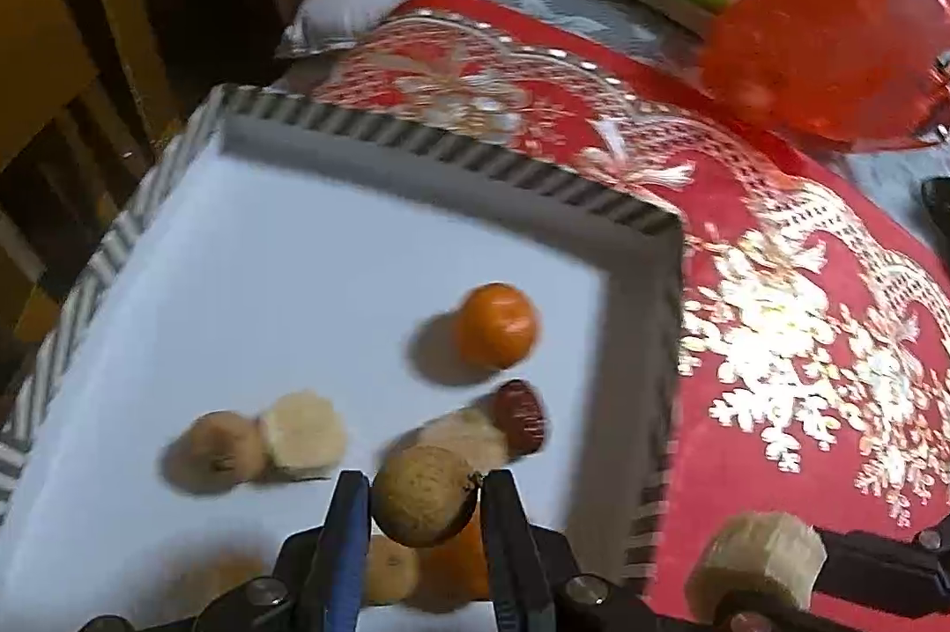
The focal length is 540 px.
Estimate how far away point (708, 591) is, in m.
0.109
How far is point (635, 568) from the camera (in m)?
0.162
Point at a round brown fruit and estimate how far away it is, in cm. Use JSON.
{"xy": [425, 496], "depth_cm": 11.3}
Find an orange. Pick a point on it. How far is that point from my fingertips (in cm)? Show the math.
Where the fingertips would meet: pixel (424, 487), depth ≈ 13.1 cm
Orange: pixel (495, 325), depth ≈ 19.4 cm
Ahead = object depth - fingertip depth = 19.4 - 13.1 = 6.3 cm
Right of the fingertips ≈ 2.6 cm
Down from the fingertips ≈ -4.2 cm
Total distance = sqrt(ahead^2 + right^2 + down^2) = sqrt(6.3^2 + 2.6^2 + (-4.2)^2) = 8.0 cm
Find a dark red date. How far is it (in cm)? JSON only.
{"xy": [520, 417], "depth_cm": 19.3}
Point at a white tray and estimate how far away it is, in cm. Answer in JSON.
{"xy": [291, 283], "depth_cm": 22.1}
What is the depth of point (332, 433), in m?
0.184
